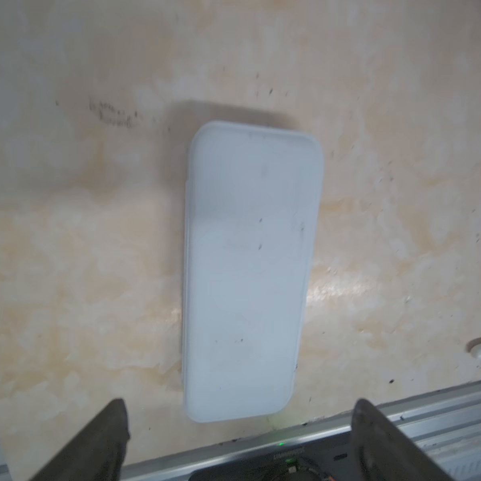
Moving forward 4 cm along where it's aimed, does the hand stay short of the pencil case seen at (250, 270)? Answer yes or no.
Answer:
yes
What direction, left or right, puts the gripper in line with the pencil case?
Answer:
right
